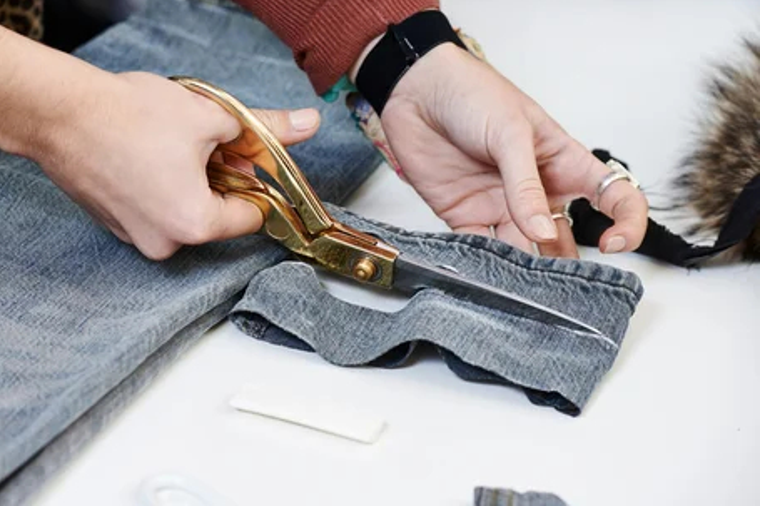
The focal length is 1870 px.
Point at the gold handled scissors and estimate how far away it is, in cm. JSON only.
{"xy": [336, 237], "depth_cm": 83.5}
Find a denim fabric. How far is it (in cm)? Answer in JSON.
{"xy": [456, 319], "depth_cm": 79.9}
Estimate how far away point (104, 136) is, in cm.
83.2
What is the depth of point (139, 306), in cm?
81.9
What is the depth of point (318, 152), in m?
0.955
